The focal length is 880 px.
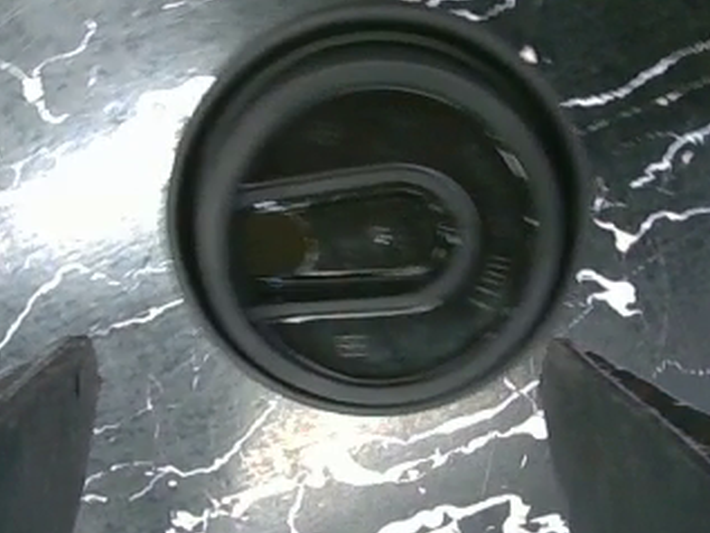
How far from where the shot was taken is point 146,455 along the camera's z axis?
307mm

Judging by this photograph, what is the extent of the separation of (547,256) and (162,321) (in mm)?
157

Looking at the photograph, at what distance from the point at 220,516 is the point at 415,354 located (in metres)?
0.17

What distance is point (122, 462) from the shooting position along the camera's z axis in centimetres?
30.8

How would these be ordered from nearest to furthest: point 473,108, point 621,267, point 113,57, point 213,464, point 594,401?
1. point 594,401
2. point 473,108
3. point 113,57
4. point 621,267
5. point 213,464

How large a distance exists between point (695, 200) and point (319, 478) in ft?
0.51

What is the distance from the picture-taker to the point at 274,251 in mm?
174

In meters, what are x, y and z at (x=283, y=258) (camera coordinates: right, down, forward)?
(-0.014, -0.002, 0.175)

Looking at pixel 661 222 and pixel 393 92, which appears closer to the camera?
pixel 393 92

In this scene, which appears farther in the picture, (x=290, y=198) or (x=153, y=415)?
(x=153, y=415)

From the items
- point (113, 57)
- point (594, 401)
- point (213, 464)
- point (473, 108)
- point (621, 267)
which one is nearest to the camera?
point (594, 401)

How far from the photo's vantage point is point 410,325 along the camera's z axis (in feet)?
0.58

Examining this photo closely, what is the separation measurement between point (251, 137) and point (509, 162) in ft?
0.16

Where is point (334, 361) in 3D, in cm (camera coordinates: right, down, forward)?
(-0.4, 1.9, 18.0)

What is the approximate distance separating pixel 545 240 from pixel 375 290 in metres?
0.03

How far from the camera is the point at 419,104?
16.2 cm

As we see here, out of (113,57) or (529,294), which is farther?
(113,57)

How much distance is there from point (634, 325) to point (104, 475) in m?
0.19

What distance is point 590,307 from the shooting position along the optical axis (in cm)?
28.8

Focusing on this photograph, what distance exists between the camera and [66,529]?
130 millimetres

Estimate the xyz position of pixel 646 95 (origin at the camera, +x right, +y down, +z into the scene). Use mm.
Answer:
(88, -52, 266)

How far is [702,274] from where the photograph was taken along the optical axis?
0.28m

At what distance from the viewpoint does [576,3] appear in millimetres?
257
